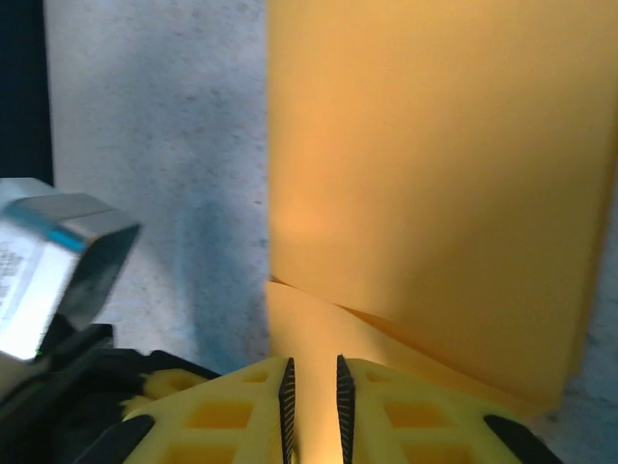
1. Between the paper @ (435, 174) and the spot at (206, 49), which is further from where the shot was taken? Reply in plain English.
Comparing the paper @ (435, 174) and the spot at (206, 49), the more distant object is the spot at (206, 49).
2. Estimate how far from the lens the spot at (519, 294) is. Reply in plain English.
Relative to the camera, the spot at (519, 294) sits at a depth of 7.8 centimeters.
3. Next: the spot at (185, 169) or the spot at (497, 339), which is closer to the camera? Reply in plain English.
Between the spot at (185, 169) and the spot at (497, 339), the lens is nearest to the spot at (497, 339).
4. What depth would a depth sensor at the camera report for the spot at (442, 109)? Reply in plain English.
In this image, the depth of the spot at (442, 109) is roughly 8.9 centimeters.
